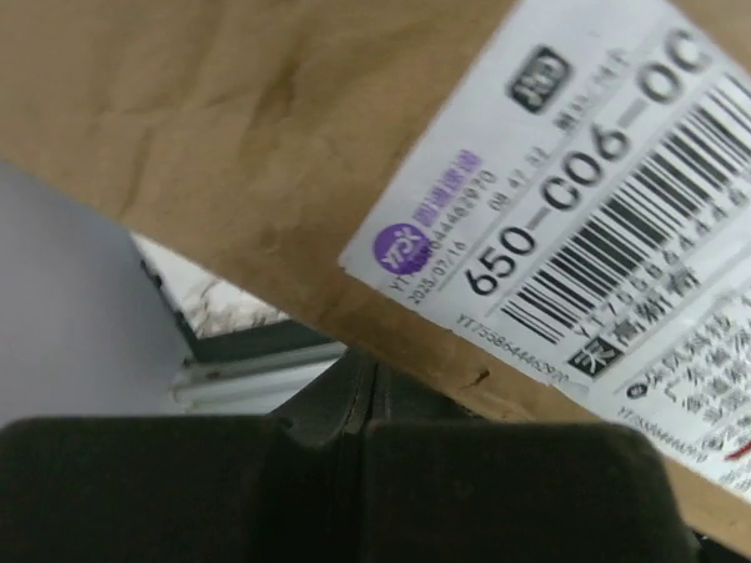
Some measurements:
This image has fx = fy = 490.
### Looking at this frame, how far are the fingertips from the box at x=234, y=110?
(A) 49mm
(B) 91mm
B

